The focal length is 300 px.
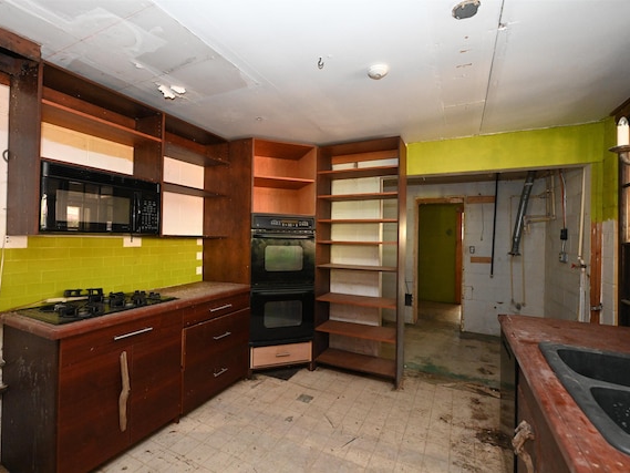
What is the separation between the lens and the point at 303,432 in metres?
2.09

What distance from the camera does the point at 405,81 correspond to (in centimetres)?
191

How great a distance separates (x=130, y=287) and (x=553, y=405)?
2678 millimetres

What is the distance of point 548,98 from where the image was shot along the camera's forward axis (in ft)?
6.94

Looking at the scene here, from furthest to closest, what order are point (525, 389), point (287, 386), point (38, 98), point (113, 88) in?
point (287, 386) > point (113, 88) > point (38, 98) > point (525, 389)

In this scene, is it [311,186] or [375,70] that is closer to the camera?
[375,70]

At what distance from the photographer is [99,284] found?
2198mm

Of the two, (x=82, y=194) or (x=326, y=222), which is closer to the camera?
(x=82, y=194)

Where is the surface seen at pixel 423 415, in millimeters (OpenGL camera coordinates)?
(840, -1392, -2327)

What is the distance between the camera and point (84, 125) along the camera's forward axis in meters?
1.97

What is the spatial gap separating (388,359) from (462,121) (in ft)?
7.84

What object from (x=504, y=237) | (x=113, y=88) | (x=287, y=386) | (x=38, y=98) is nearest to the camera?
(x=38, y=98)

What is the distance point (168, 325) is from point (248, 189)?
4.59 feet

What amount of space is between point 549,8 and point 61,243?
299 centimetres

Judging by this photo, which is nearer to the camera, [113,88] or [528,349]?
[528,349]

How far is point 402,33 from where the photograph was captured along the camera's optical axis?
1473 mm

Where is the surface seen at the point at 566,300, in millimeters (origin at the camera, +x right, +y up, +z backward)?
(2615, -668, -3143)

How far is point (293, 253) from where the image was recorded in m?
3.01

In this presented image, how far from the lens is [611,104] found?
2.21 metres

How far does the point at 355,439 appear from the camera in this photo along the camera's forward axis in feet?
6.69

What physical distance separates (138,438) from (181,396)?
1.09 ft

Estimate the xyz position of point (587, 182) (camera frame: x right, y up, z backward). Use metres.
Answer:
(2.39, 0.48, -2.66)

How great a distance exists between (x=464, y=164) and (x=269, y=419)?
2828 millimetres
